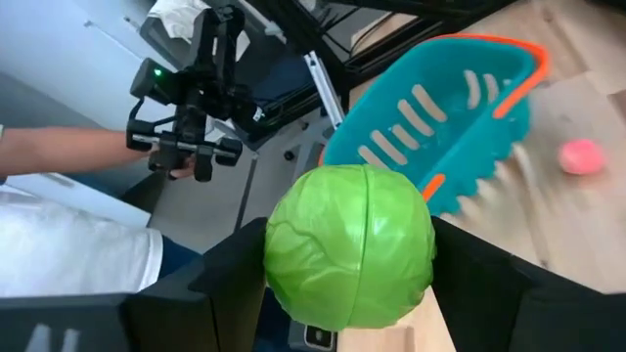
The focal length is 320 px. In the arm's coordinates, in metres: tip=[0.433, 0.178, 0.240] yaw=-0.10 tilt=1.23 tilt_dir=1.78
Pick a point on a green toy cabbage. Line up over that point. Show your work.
Green toy cabbage: at (349, 243)
Spot straight below the gripper: (348, 230)
Error right in the image ≈ 0.012 m
Error up in the image ≈ -0.018 m
Image right, in the arm's axes = (cos(yaw), sin(yaw)) = (cos(-0.10), sin(-0.10)) = (0.995, -0.100)
Image up, in the arm's axes = (-sin(yaw), cos(yaw)) = (0.100, 0.995)
Move = error right · image right + error up · image up = 0.012 · (0.995, -0.100) + (-0.018) · (0.100, 0.995) = (0.010, -0.019) m
Target = tip + move = (0.433, 0.178) + (0.010, -0.019) = (0.443, 0.159) m
Length of the move = √(0.010² + (-0.019)²) = 0.021 m
Lined up before moving (within 0.02 m)? 0.021 ≥ 0.02, so no
